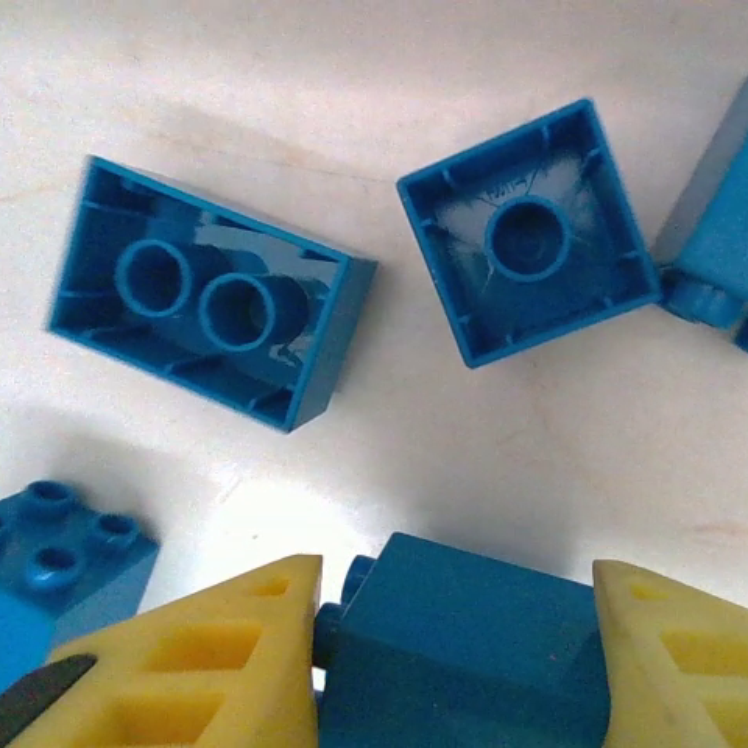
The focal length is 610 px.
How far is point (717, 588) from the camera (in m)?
0.120
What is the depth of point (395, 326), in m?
0.121
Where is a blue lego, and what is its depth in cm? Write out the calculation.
Pixel: (527, 234)
Endpoints: (430, 271), (625, 198)
Apparent size = sqrt((625 - 430)**2 + (271 - 198)**2) = 208 px
Actual size ~ 3.1 cm
Distance = focal length * actual size / apparent size = 610 * 3.1 / 208 = 9.1 cm
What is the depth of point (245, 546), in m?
0.133
